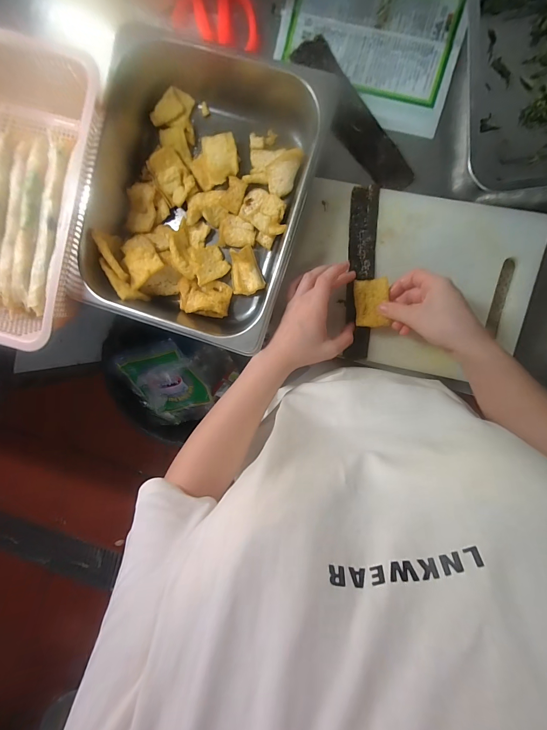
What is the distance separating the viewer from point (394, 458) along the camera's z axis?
0.225 metres

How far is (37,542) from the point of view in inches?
61.92

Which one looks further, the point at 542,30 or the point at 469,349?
the point at 542,30

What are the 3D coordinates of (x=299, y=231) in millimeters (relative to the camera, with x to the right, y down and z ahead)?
(34, -174, 410)

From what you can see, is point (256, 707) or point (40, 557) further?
point (40, 557)

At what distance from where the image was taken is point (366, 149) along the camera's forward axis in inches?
15.67

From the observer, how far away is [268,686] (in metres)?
0.139

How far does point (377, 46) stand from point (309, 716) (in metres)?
0.606

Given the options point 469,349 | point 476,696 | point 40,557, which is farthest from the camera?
point 40,557

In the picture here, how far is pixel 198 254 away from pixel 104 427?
1652mm

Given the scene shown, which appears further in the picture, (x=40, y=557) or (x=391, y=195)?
(x=40, y=557)

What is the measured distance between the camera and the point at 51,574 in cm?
164.4

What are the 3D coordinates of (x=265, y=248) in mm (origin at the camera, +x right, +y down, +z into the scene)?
(-11, -159, 428)

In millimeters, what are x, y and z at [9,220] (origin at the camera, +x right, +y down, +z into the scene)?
(-330, -180, 393)

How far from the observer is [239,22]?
1.303 ft

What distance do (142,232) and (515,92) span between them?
0.494 metres

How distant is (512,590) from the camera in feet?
0.457

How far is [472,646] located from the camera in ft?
0.432

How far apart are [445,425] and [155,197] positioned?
1.420 ft

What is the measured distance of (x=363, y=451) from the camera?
0.805 feet

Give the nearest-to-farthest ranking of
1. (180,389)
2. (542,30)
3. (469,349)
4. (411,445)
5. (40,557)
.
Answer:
(411,445) → (469,349) → (542,30) → (180,389) → (40,557)

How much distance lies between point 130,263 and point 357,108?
1.133 feet

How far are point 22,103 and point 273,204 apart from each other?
0.372 m
